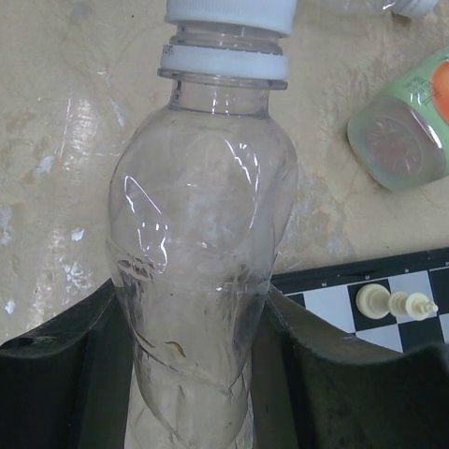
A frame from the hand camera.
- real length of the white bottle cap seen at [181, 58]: 0.030 meters
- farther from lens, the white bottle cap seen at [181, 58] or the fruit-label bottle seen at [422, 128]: The fruit-label bottle
